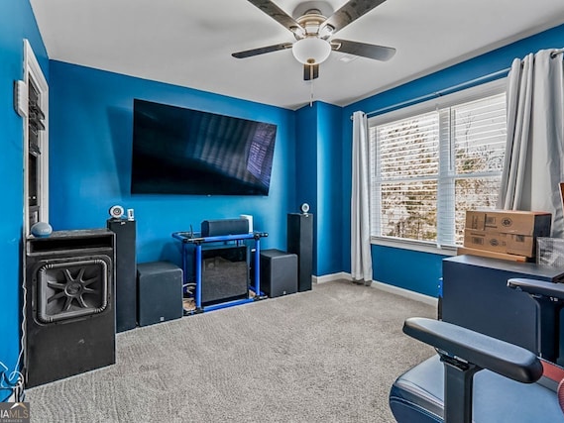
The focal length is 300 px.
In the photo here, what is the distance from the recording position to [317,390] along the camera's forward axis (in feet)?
5.83

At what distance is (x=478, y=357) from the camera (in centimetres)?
65

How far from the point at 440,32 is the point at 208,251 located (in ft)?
9.54

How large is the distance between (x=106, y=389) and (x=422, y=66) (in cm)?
373

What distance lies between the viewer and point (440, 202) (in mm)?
3147

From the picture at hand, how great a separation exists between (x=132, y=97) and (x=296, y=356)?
3060 mm

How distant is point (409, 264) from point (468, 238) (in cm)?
108

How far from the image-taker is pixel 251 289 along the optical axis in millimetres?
3724

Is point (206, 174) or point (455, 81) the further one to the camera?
point (206, 174)

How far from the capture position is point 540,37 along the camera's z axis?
2359mm

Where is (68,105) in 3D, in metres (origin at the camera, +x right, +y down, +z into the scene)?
(-2.09, -1.04, 2.95)

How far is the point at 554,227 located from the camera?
7.21ft

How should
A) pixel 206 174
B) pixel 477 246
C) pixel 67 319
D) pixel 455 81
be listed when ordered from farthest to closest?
pixel 206 174, pixel 455 81, pixel 477 246, pixel 67 319

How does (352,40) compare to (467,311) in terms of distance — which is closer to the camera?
(467,311)

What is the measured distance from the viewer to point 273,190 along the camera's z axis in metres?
4.26

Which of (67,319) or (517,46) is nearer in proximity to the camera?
(67,319)

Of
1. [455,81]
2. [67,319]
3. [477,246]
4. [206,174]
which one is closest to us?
[67,319]

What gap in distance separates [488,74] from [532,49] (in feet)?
1.09

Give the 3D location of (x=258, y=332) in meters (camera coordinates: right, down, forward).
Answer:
(-0.20, 1.04, 2.57)

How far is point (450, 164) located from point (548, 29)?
4.12 feet

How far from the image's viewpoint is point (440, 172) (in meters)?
3.13

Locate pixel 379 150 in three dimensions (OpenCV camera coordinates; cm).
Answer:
(125, -79, 382)

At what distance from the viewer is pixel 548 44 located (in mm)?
2312
